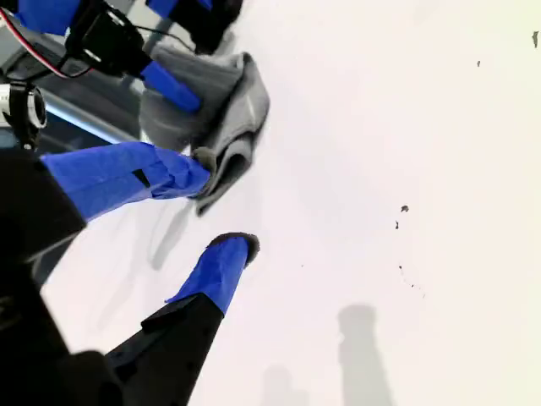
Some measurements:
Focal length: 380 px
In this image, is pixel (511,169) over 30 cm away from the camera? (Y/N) N
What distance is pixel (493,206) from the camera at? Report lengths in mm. That's 147 mm.
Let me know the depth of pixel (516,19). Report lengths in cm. Close to 16.6 cm.
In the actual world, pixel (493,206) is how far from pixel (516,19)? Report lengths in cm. approx 8.6 cm
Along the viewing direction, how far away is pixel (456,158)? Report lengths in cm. 16.7 cm, roughly.
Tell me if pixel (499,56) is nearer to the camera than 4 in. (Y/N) N
